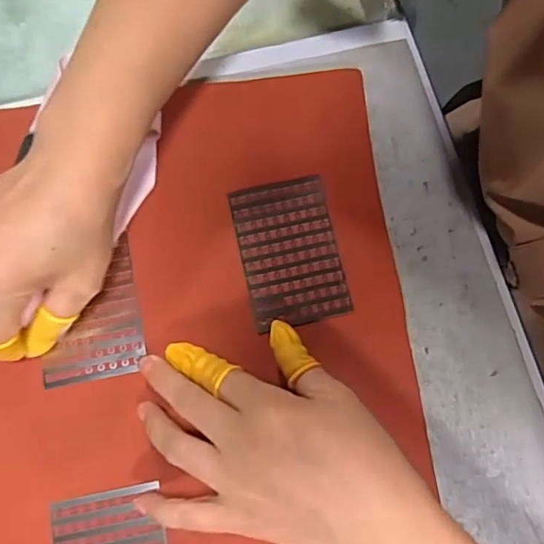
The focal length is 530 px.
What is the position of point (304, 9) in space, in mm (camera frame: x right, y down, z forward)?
(23, -180, 366)

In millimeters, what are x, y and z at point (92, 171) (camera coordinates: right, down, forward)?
(-86, -48, 259)

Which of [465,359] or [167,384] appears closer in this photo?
[167,384]

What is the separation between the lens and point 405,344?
0.980 feet

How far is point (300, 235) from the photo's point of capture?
0.316 m

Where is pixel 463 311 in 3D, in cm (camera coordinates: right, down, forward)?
(11.4, 2.3, 31.3)

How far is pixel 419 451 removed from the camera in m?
0.275

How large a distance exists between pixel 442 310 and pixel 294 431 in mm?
129

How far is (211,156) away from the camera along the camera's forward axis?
0.326 metres

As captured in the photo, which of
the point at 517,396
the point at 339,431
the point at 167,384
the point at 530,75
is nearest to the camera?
the point at 530,75

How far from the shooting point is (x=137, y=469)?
11.25 inches

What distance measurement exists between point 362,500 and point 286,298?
0.388ft

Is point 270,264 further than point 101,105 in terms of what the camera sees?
Yes

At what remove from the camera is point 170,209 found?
1.038ft

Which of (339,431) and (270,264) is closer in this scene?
(339,431)

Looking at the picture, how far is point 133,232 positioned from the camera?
316 mm

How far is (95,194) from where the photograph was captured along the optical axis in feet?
0.853

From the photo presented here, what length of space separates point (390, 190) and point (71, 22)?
0.244m

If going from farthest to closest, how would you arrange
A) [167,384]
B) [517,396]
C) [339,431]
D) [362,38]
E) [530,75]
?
[362,38] > [517,396] > [167,384] > [339,431] > [530,75]

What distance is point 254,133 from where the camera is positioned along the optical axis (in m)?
0.332

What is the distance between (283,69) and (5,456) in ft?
0.943

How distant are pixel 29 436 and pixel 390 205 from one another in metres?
0.250

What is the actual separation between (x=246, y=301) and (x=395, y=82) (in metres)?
0.175
